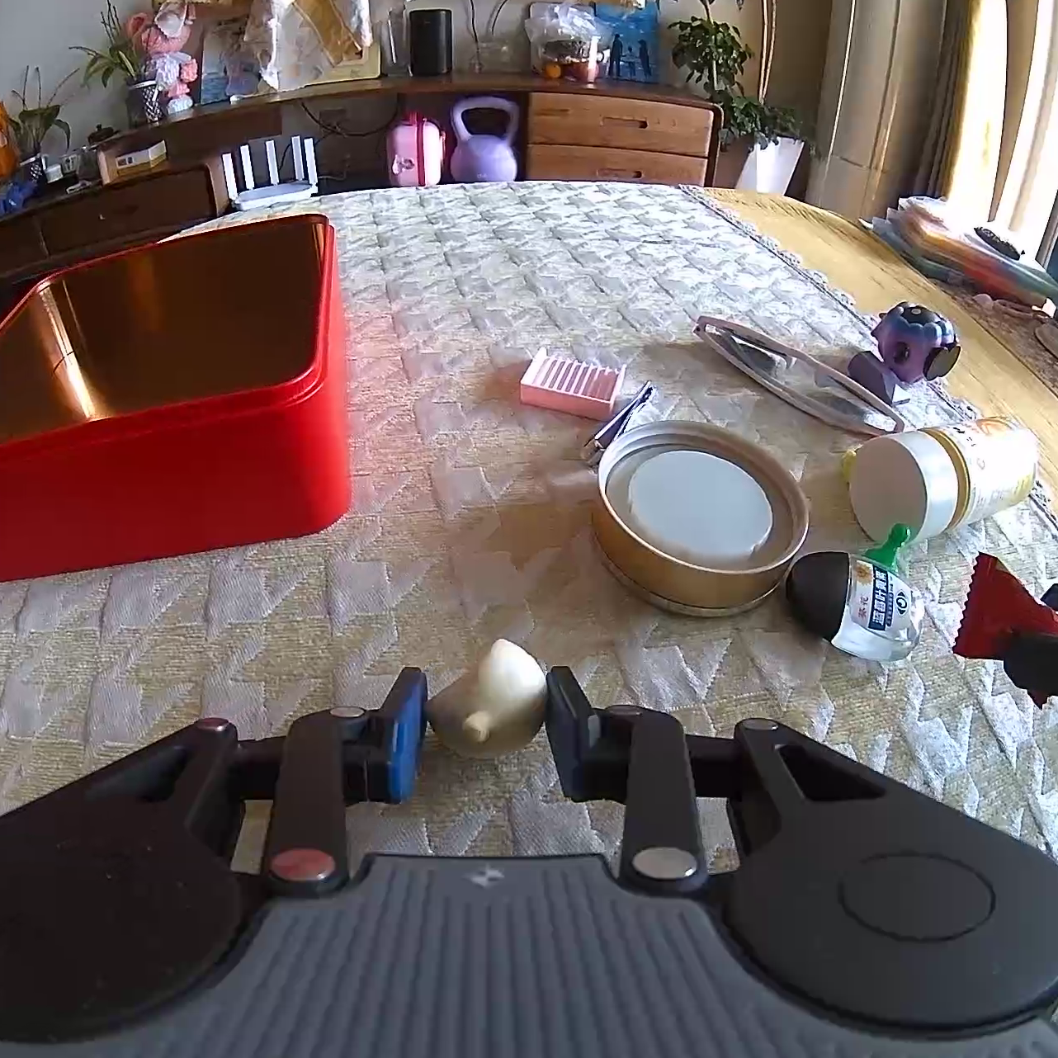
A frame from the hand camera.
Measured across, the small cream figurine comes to 1.1 inches.
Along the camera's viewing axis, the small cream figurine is 5.1 inches out.
